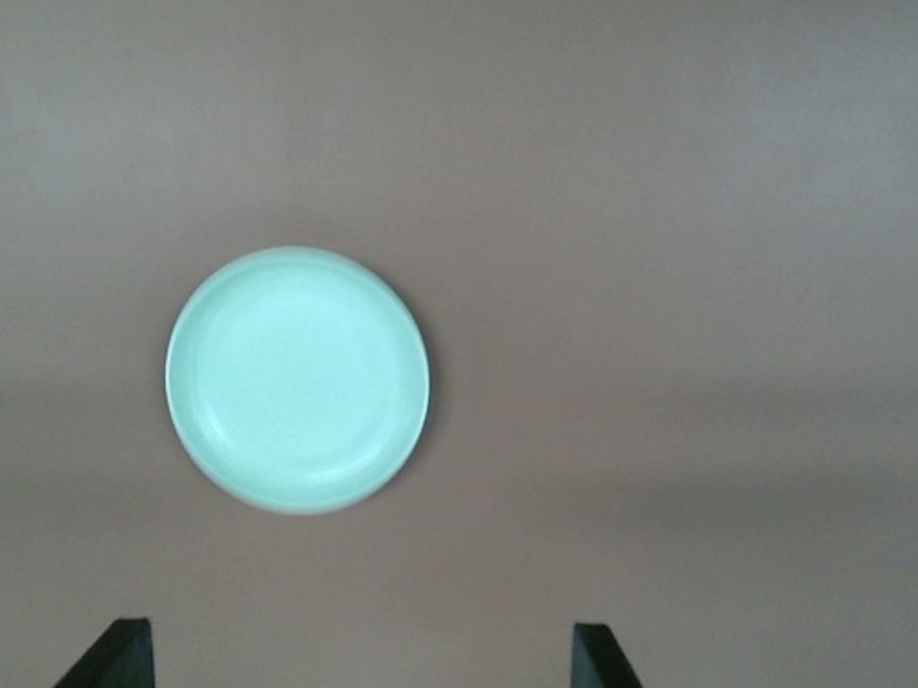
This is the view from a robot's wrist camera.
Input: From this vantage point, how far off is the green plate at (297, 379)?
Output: The depth of the green plate is 21.7 inches.
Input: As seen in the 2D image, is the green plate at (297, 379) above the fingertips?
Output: Yes.
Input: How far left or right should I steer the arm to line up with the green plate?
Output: Relative to the jaws, the side-to-side position of the green plate is 3.1 inches to the left.
